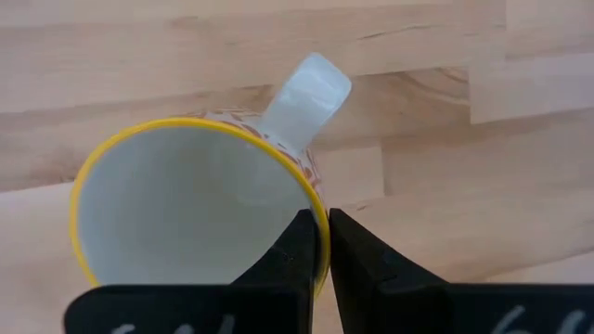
If the handle and the white patterned mug were packed in a box in reverse order from how the photo shows them, which side would the white patterned mug be on, left or right? -> right
Drawing a vertical line through the white patterned mug, how many of the handle and the white patterned mug lie strictly to its left in the picture: none or one? -> none
